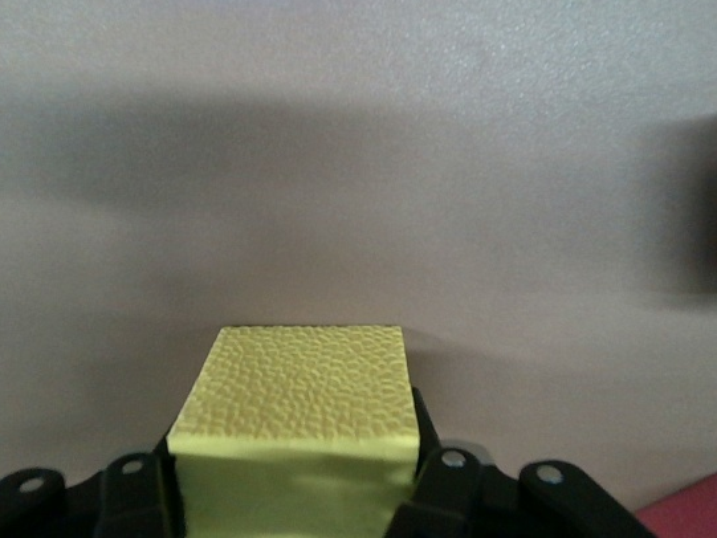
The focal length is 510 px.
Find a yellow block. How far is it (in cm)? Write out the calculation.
Position in the image: (292, 439)
Edges: (170, 431), (418, 431)
Size in the image = 418 - 170 = 248 px
Physical size ~ 5.5 cm
Distance from the camera = focal length * physical size / size in the image = 510 * 5.5 / 248 = 11.3 cm
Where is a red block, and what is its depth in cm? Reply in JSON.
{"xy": [707, 510], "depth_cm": 17.0}
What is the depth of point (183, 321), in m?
0.170
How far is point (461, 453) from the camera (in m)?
0.114
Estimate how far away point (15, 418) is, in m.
0.182
